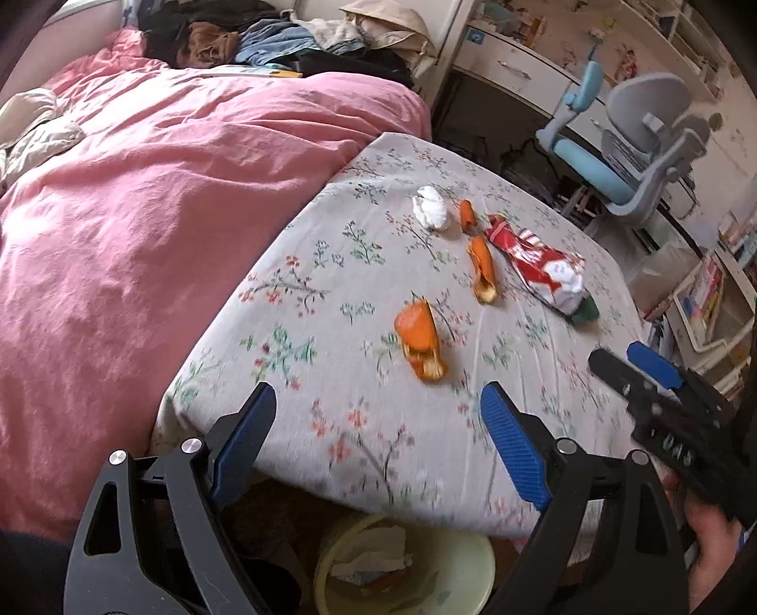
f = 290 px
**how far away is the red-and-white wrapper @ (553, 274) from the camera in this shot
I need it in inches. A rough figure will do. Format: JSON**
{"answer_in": 10}

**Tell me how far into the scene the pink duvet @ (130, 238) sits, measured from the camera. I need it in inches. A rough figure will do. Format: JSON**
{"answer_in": 6}

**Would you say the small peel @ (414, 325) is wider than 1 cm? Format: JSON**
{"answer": true}

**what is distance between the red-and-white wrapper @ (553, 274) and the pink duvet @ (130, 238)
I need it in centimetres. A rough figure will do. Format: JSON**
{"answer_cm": 36}

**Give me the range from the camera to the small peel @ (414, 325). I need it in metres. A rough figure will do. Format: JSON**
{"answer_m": 0.18}

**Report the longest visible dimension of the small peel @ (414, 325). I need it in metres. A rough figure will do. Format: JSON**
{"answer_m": 0.05}

